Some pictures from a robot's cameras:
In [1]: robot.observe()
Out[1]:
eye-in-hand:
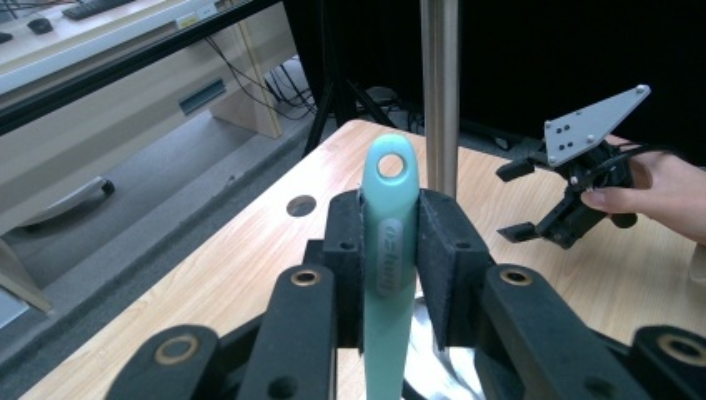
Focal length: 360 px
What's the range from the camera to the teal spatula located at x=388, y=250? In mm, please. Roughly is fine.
113 millimeters
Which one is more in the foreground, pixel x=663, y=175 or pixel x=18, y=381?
pixel x=663, y=175
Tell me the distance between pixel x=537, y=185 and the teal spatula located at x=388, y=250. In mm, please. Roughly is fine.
495 millimeters
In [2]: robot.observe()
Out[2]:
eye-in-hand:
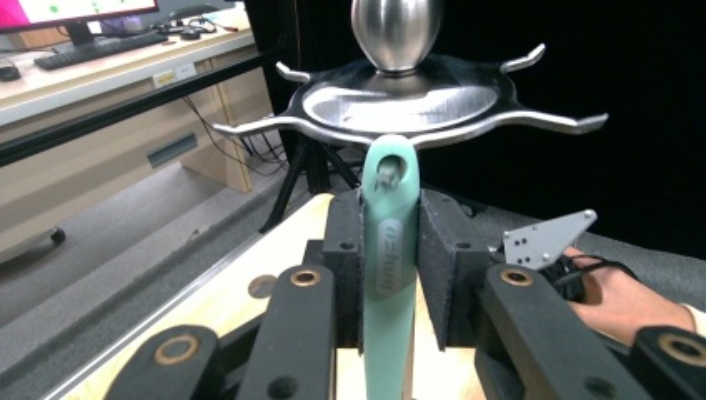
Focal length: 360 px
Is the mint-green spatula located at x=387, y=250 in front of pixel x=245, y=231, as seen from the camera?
yes
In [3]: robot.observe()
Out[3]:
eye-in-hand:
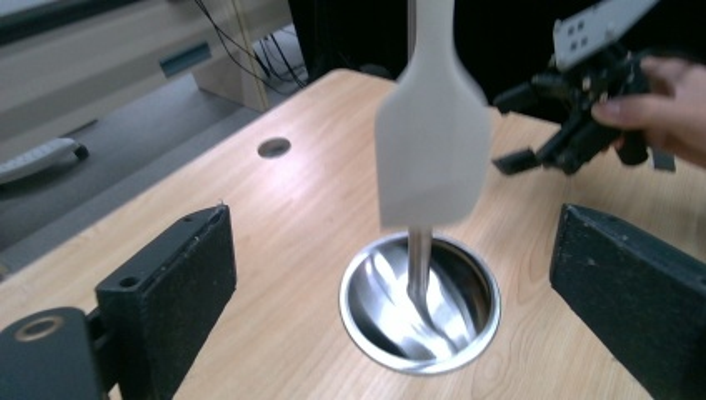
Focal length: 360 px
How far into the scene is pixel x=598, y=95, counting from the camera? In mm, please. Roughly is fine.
285 millimeters
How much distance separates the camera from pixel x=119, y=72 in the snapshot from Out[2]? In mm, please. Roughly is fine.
1206 millimeters
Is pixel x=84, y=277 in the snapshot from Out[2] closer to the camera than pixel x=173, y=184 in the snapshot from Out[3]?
no
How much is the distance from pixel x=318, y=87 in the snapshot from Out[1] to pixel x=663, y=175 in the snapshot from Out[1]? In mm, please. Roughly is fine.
1597 millimeters
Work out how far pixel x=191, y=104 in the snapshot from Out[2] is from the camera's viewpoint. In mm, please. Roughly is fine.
1404 millimeters
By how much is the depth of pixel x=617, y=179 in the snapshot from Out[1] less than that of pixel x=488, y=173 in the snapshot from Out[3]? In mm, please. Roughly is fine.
104 millimeters
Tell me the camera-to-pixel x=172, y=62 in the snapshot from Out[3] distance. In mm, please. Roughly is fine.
1361 millimeters
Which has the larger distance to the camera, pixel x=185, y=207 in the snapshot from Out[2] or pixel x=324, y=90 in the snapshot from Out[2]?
pixel x=185, y=207 in the snapshot from Out[2]
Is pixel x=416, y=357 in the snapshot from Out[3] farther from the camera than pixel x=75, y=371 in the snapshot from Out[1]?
no
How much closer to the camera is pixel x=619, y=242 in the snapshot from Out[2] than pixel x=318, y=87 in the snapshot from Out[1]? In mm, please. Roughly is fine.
403 millimeters
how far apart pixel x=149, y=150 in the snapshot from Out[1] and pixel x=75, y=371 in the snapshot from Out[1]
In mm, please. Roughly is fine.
1755 millimeters
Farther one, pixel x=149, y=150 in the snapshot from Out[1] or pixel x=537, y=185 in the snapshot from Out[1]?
pixel x=149, y=150 in the snapshot from Out[1]
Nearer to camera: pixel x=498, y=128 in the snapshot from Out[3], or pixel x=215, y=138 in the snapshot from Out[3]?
pixel x=498, y=128 in the snapshot from Out[3]
